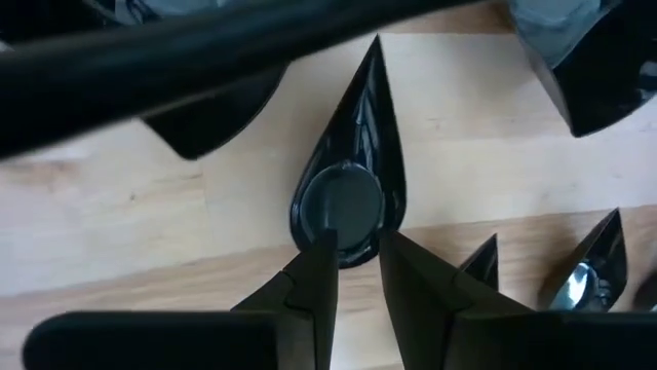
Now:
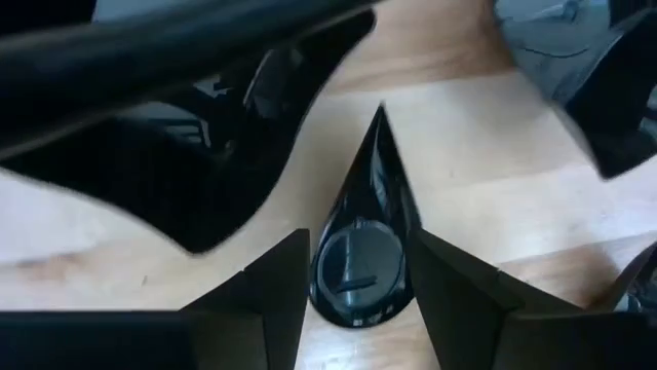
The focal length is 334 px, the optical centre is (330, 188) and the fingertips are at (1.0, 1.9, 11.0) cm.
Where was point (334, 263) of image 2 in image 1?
[316, 200]
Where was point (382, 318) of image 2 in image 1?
[361, 258]
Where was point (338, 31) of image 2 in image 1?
out of view
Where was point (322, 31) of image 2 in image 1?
out of view
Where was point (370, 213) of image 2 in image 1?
[354, 156]
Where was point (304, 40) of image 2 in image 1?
out of view
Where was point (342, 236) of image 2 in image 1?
[326, 172]
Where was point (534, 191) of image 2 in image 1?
[514, 154]
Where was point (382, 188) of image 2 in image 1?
[368, 133]
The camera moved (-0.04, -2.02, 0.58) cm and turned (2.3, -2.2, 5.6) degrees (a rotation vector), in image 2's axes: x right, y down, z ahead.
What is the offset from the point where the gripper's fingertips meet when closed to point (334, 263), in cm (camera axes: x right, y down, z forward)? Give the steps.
Same point in image 1: (316, 200)
Lens distortion: small
Corrected for the turn = (316, 200) rotated by (-2.3, 2.2, -5.6) degrees = (331, 214)
Disparity in y = 214 - 263 = -49 px
Pixels from centre = 214 - 188 = 26 px
Depth = (focal length * move down - pixels from centre * move ahead) / disparity = (334 * (-2.02) - 26 * 0.58) / (-49) = (-674.68 - 15.08) / (-49) = -689.76 / (-49) = 14.1 cm
Right of the camera = (x - centre x) * depth / focal length = (334 - 330) * 14.1 / 334 = 0.2 cm
Down from the camera = (y - centre y) * depth / focal length = (263 - 188) * 14.1 / 334 = 3.2 cm
From the fingertips = (right, down, depth) - fingertips = (0.2, 3.2, 14.1) - (1.0, 1.9, 11.0) = (-0.8, 1.3, 3.1) cm
Would closing now pinch that exact spot? no
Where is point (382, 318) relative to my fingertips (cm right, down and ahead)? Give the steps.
Same point in image 1: (361, 258)
Lens distortion: small
Corrected for the turn = (361, 258) rotated by (-2.3, 2.2, -5.6) degrees = (382, 268)
Disparity in y = 268 - 318 = -50 px
Pixels from centre = 268 - 188 = 80 px
Depth = (focal length * move down - pixels from centre * move ahead) / disparity = (334 * (-2.02) - 80 * 0.58) / (-50) = (-674.68 - 46.4) / (-50) = -721.08 / (-50) = 14.4 cm
Right of the camera = (x - centre x) * depth / focal length = (382 - 330) * 14.4 / 334 = 2.2 cm
Down from the camera = (y - centre y) * depth / focal length = (318 - 188) * 14.4 / 334 = 5.6 cm
From the fingertips = (right, down, depth) - fingertips = (2.2, 5.6, 14.4) - (1.0, 1.9, 11.0) = (1.2, 3.7, 3.4) cm
Would closing now pinch that exact spot? no
